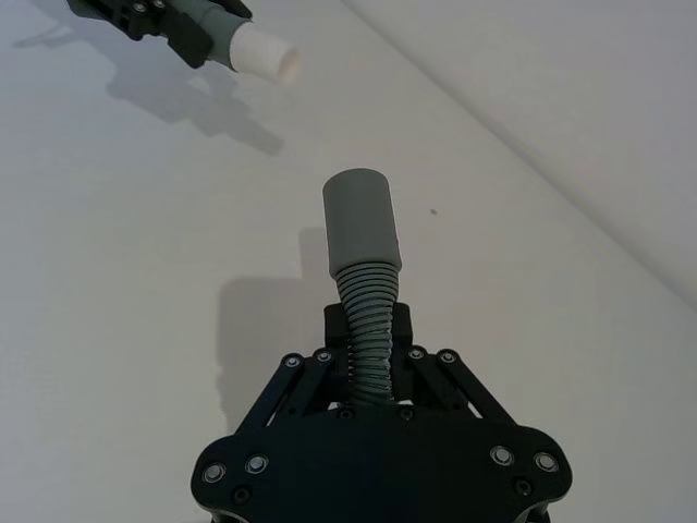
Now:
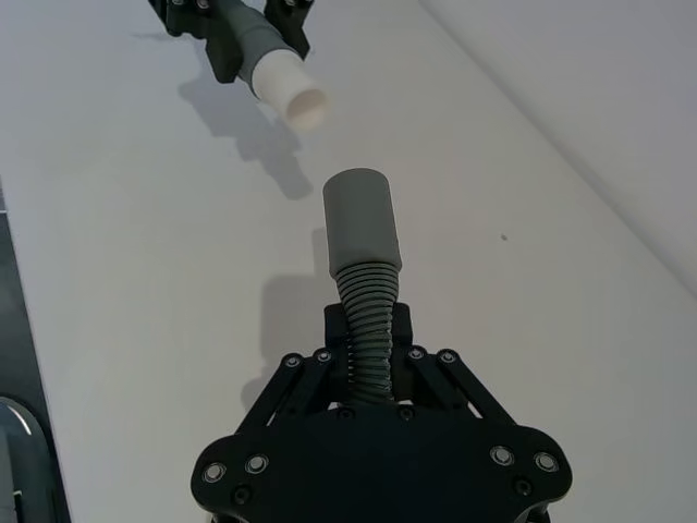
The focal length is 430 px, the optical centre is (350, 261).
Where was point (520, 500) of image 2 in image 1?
on the gripper
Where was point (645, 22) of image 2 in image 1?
out of view
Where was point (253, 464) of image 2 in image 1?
on the gripper
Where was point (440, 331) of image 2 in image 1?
hidden
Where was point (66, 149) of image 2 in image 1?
out of view
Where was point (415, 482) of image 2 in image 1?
on the gripper
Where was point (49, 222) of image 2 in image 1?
out of view
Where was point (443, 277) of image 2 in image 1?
hidden
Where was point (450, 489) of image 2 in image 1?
on the gripper
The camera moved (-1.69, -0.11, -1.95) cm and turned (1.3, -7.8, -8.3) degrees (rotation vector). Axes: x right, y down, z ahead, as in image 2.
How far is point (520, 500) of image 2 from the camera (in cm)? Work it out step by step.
In image 1: it moves with the camera, so can't triangulate
Depth ≈ 9.5 cm
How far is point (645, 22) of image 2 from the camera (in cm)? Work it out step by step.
In image 1: out of view, so can't triangulate
Depth ≈ 34.8 cm
